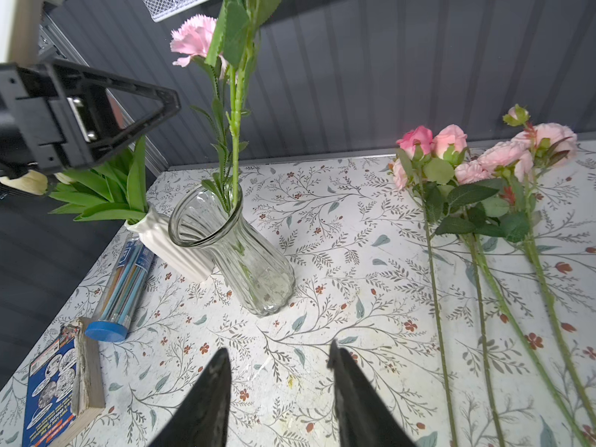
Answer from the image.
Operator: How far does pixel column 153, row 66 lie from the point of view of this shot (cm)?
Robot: ~55.2 cm
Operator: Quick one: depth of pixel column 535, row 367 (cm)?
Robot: ~29.6 cm
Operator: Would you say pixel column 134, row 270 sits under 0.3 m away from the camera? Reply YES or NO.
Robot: NO
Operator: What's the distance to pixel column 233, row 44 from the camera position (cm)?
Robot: ~15.6 cm
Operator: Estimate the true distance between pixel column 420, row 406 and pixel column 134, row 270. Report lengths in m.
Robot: ~0.554 m
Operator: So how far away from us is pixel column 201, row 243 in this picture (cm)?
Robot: ~26.7 cm
